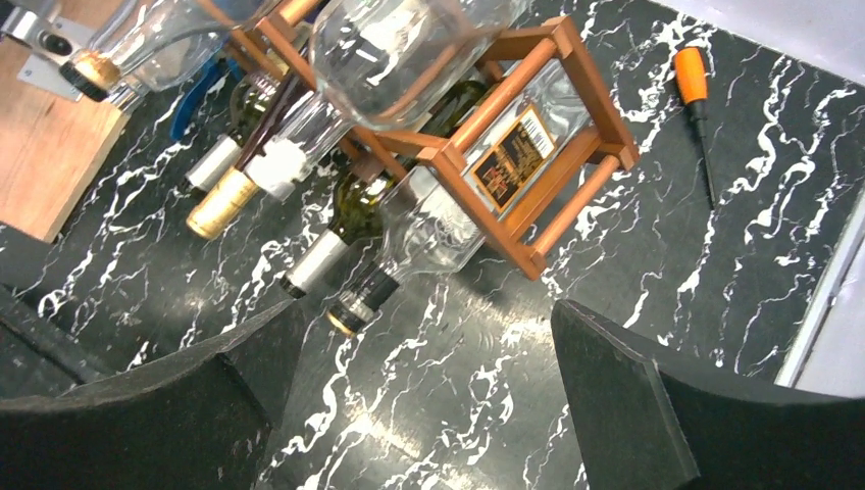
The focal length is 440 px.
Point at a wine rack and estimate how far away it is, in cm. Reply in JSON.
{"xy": [602, 147], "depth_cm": 33.9}
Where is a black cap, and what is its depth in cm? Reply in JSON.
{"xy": [77, 79], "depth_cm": 29.2}
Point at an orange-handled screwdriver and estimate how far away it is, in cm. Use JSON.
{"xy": [689, 58], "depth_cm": 49.6}
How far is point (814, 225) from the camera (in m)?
0.466
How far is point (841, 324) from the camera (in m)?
0.454
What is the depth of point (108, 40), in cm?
29.9
